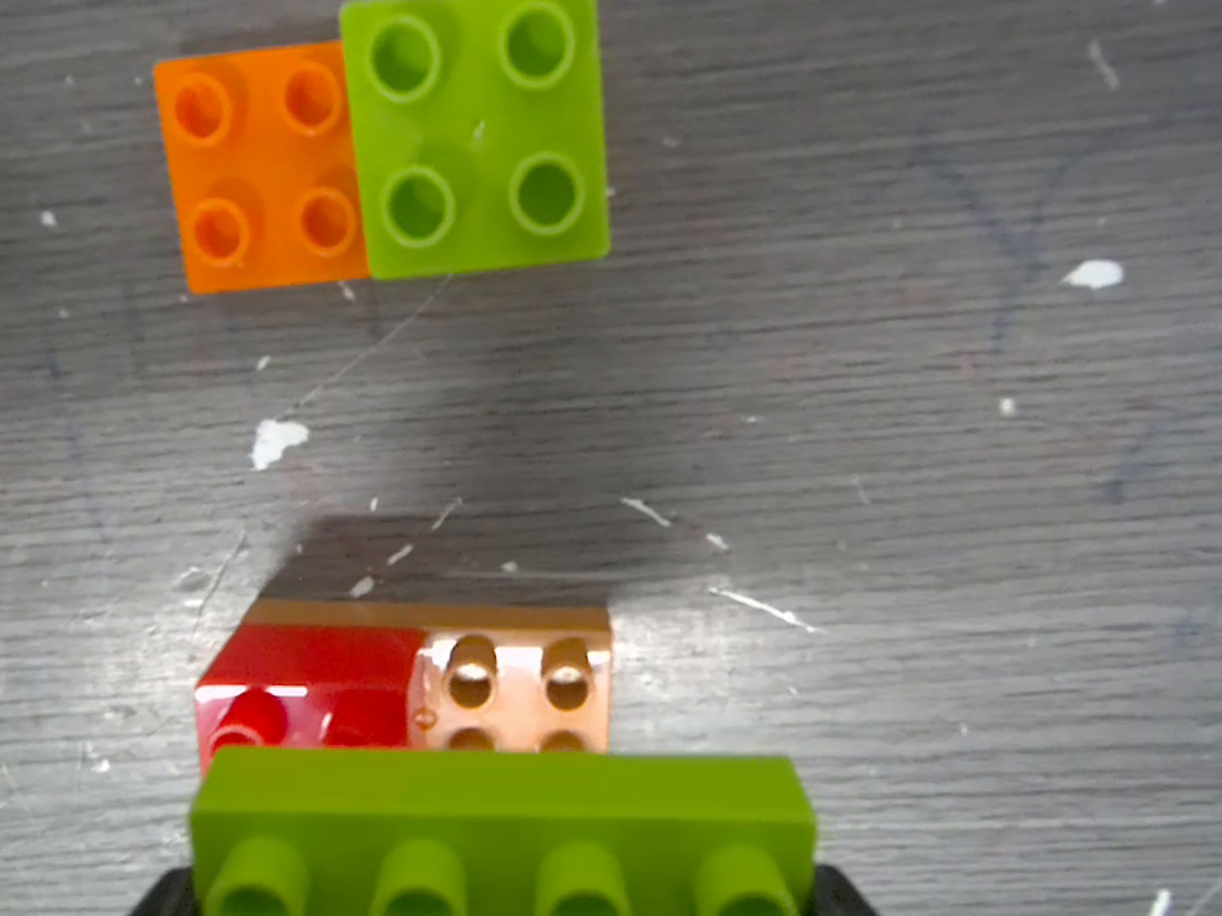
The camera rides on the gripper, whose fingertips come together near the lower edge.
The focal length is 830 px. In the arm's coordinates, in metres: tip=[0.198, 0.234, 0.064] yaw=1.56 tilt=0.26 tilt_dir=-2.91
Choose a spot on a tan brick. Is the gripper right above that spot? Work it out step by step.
Tan brick: pixel (518, 674)
Spot straight below the gripper: (532, 905)
Offset right in the image: about -0.004 m
Offset up in the image: about 0.005 m
Image right, in the arm's axes = (cos(yaw), sin(yaw)) = (cos(1.56), sin(1.56)) = (0.011, 1.000)
Image up, in the arm's axes = (-sin(yaw), cos(yaw)) = (-1.000, 0.011)
Move = offset right * image right + offset up * image up = -0.004 * (0.011, 1.000) + 0.005 * (-1.000, 0.011) = (-0.005, -0.004) m
New position = tip + move = (0.198, 0.234) + (-0.005, -0.004) = (0.193, 0.230) m
Length of the move = sqrt((-0.005)^2 + (-0.004)^2) = 0.006 m
Lined up (within 0.02 m)? 0.006 < 0.02, so yes
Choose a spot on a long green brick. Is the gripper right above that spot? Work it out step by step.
Long green brick: pixel (506, 882)
Spot straight below the gripper: (532, 905)
Offset right in the image: about -0.001 m
Offset up in the image: about 0.012 m
Image right, in the arm's axes = (cos(yaw), sin(yaw)) = (cos(1.56), sin(1.56)) = (0.011, 1.000)
Image up, in the arm's axes = (-sin(yaw), cos(yaw)) = (-1.000, 0.011)
Move = offset right * image right + offset up * image up = -0.001 * (0.011, 1.000) + 0.012 * (-1.000, 0.011) = (-0.012, -0.001) m
New position = tip + move = (0.198, 0.234) + (-0.012, -0.001) = (0.186, 0.233) m
Length of the move = sqrt((-0.012)^2 + (-0.001)^2) = 0.012 m
Lined up (within 0.02 m)? 0.012 < 0.02, so yes
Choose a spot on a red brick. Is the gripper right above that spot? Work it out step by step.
Red brick: pixel (303, 687)
Spot straight below the gripper: (532, 905)
Offset right in the image: about -0.034 m
Offset up in the image: about 0.010 m
Image right, in the arm's axes = (cos(yaw), sin(yaw)) = (cos(1.56), sin(1.56)) = (0.011, 1.000)
Image up, in the arm's axes = (-sin(yaw), cos(yaw)) = (-1.000, 0.011)
Move = offset right * image right + offset up * image up = -0.034 * (0.011, 1.000) + 0.010 * (-1.000, 0.011) = (-0.010, -0.034) m
New position = tip + move = (0.198, 0.234) + (-0.010, -0.034) = (0.188, 0.200) m
Length of the move = sqrt((-0.010)^2 + (-0.034)^2) = 0.035 m
Lined up (within 0.02 m)? 0.035 >= 0.02, so no
